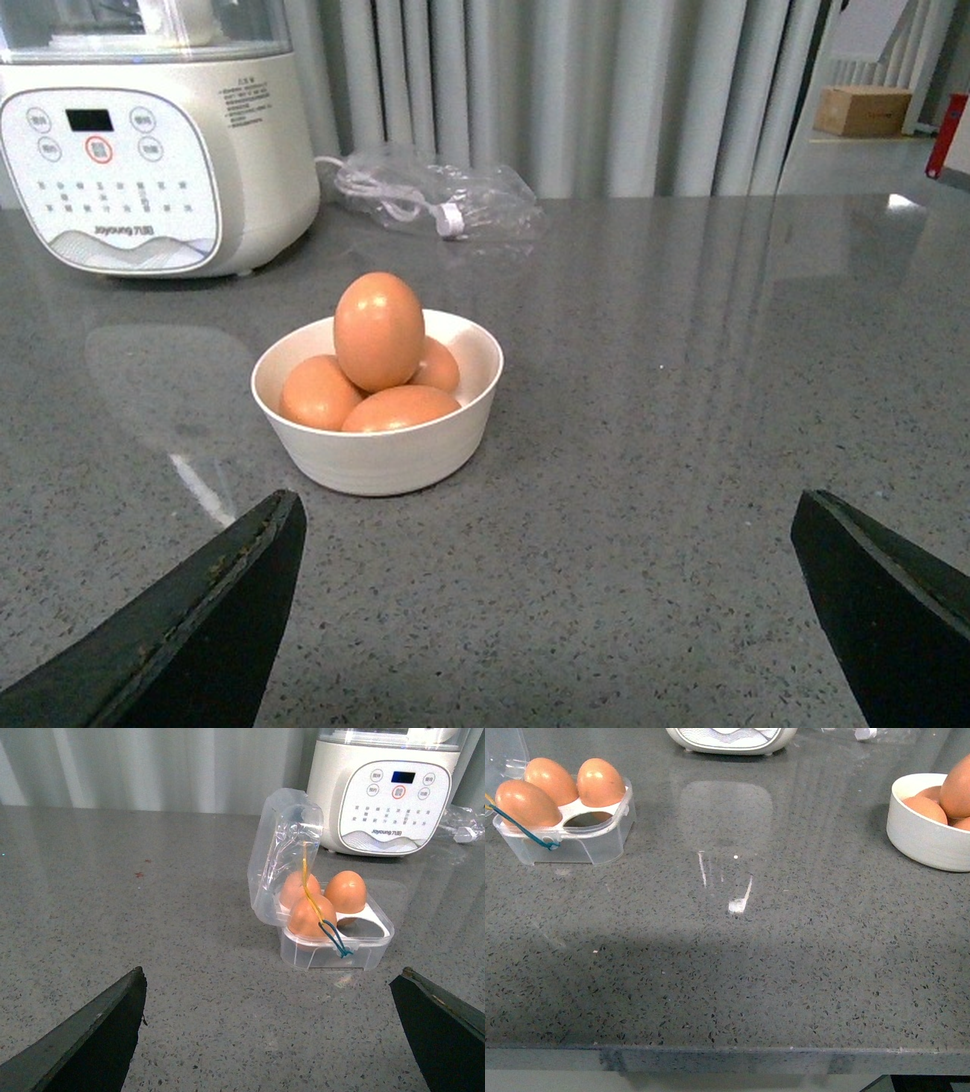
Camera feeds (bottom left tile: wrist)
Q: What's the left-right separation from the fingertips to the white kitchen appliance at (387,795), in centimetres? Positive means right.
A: 19.8
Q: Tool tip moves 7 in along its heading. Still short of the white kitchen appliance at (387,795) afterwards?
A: Yes.
